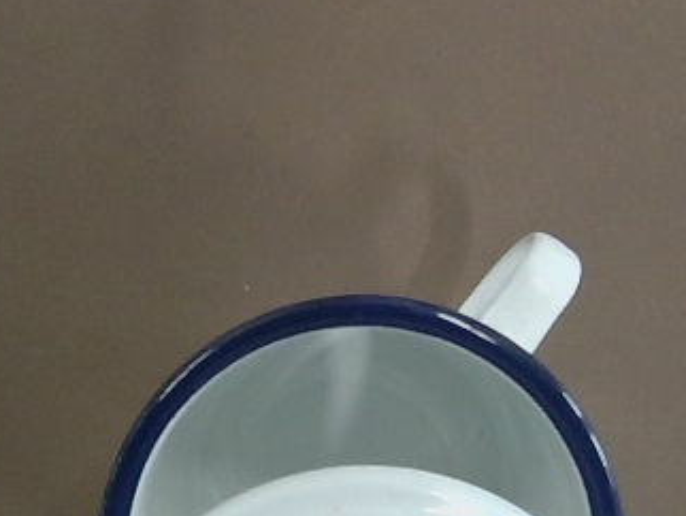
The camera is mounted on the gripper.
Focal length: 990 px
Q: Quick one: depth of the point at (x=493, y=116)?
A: 30 cm
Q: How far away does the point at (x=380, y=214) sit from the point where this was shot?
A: 30 cm
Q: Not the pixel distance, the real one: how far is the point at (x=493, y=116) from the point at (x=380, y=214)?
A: 4 cm
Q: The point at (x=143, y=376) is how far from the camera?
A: 30 cm
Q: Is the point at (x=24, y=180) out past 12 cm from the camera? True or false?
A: True
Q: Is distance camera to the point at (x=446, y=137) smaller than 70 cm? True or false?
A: True
